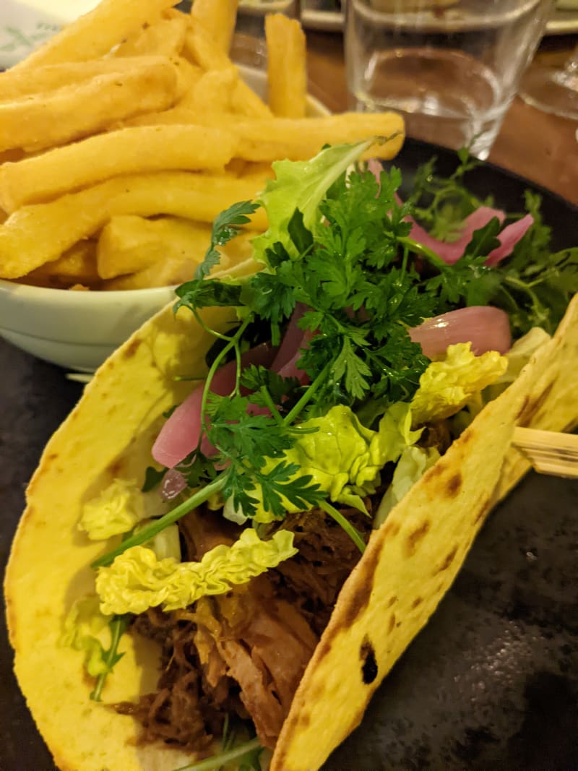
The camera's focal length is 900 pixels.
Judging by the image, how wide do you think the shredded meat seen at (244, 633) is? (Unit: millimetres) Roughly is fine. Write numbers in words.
forty-three millimetres
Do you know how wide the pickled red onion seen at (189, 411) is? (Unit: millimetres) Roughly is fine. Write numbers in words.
thirteen millimetres
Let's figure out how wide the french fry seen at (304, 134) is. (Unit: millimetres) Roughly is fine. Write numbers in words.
eleven millimetres
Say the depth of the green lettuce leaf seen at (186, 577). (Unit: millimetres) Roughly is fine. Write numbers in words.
one hundred ninety-seven millimetres
